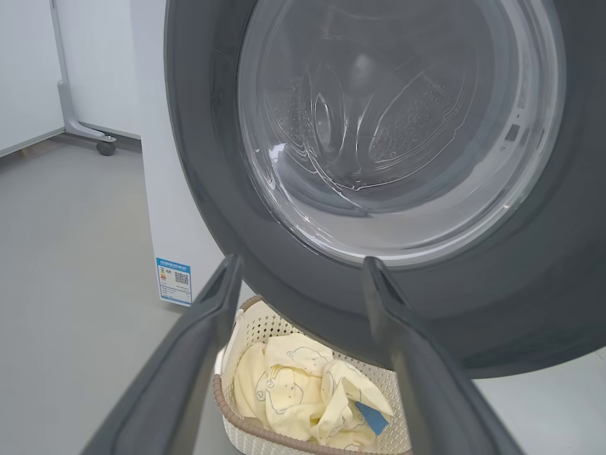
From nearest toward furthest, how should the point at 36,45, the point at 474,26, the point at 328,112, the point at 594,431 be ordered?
the point at 474,26 < the point at 328,112 < the point at 594,431 < the point at 36,45

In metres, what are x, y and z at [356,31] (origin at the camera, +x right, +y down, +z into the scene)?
(0.063, -0.228, 0.354)

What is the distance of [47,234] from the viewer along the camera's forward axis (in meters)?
0.71

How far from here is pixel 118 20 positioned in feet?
2.89

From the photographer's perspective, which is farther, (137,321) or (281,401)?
(137,321)

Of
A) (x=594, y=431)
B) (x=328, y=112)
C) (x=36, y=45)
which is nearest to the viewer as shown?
(x=328, y=112)

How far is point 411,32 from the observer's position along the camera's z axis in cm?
34.2

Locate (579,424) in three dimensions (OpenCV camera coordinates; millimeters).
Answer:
(520, 373, 571)

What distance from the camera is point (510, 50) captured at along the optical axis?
1.017 ft

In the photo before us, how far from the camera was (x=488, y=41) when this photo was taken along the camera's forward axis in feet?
1.04

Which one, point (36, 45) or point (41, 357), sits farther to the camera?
point (36, 45)

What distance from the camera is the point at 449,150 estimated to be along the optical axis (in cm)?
39.3

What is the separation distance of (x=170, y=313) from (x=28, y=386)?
0.749 feet

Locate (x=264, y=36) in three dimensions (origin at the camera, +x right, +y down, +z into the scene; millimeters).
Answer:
(-43, -214, 340)

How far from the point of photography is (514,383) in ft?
2.04

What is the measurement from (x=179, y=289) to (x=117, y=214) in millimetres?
398

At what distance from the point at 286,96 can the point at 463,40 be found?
0.21 meters

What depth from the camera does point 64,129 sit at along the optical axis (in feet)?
3.52

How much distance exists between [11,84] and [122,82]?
0.29 m

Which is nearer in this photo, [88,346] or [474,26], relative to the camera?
[474,26]

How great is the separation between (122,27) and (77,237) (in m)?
0.65

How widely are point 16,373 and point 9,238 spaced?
1.222 ft

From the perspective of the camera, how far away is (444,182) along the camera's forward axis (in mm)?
400
